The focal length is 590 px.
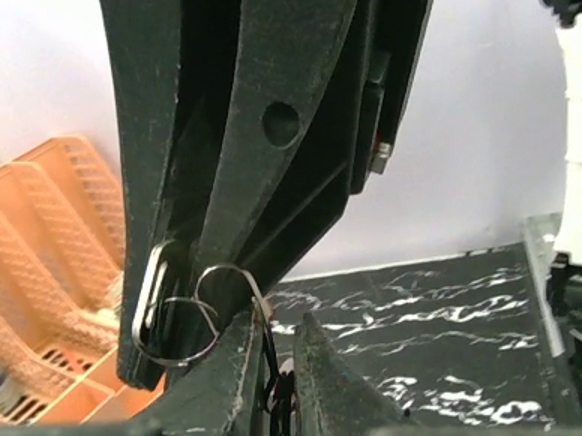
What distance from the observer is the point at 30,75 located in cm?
82.8

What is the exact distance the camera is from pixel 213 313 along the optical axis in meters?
0.137

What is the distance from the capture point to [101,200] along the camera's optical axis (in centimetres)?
88.5

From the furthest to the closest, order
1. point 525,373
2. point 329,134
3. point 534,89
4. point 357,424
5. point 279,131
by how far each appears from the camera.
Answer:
point 534,89, point 525,373, point 329,134, point 279,131, point 357,424

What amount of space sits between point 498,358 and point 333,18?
0.574 metres

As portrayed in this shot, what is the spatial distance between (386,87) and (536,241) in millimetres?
678

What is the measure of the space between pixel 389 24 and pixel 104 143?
780 millimetres

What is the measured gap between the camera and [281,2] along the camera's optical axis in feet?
0.349

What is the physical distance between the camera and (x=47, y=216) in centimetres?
83.7

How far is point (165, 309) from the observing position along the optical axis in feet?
0.437

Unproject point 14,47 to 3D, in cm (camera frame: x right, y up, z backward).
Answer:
(-37.8, 23.3, -81.0)

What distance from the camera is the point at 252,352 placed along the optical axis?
0.108 metres

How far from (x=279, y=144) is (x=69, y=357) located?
810 millimetres

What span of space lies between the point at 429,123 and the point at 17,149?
0.608 metres

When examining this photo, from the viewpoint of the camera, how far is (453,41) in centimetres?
69.5

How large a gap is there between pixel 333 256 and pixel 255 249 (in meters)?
0.741

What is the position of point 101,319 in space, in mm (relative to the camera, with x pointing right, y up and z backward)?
(-242, -130, -743)

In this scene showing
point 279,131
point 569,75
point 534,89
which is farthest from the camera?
point 534,89

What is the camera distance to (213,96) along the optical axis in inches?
5.21

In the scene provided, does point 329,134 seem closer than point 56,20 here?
Yes

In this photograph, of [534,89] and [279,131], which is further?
[534,89]

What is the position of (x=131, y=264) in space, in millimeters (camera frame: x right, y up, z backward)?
(-38, -11, -138)

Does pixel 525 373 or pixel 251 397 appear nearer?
pixel 251 397
